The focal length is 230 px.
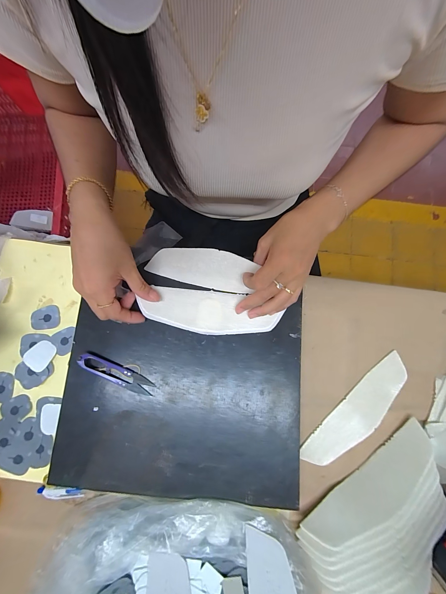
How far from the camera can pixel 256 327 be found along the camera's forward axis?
0.31 metres

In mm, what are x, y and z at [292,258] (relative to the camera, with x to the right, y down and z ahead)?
(74, -41, 254)

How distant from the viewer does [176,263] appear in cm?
31.7

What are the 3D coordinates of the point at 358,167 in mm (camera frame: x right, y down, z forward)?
(164, -155, 287)

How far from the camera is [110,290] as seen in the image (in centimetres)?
25.7

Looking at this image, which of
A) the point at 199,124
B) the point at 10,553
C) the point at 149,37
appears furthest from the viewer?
the point at 10,553

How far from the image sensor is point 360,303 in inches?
13.50

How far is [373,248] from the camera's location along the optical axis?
115.9cm

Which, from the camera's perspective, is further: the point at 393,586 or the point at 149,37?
the point at 393,586

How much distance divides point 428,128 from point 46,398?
0.58 metres

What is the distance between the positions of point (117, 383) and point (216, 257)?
20.4 centimetres

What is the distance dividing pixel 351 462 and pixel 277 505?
112mm

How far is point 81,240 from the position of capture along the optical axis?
242 millimetres

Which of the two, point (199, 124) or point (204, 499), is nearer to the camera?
point (199, 124)

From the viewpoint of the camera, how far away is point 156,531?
255mm

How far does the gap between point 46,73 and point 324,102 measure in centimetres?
26.9

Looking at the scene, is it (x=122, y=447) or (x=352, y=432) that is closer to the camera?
(x=122, y=447)

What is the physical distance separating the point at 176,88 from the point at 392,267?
1259 mm

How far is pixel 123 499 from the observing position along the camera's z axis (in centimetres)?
28.4

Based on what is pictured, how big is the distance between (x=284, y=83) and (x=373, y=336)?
1.033 feet

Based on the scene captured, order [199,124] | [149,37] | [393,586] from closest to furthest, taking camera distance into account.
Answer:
[149,37]
[199,124]
[393,586]

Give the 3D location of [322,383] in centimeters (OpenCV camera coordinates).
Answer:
(13.6, 11.8, 32.0)

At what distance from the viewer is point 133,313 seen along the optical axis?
29.2 centimetres
